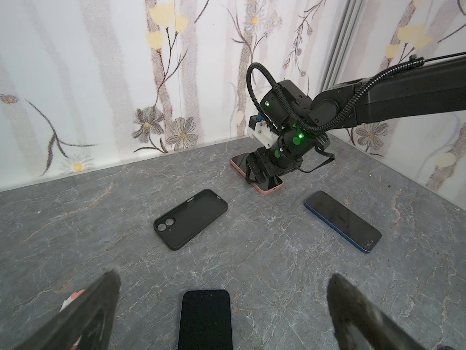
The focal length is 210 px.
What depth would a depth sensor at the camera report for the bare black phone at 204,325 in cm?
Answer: 28.0cm
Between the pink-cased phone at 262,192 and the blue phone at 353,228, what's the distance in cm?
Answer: 19.6cm
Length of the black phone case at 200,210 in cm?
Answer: 14.8cm
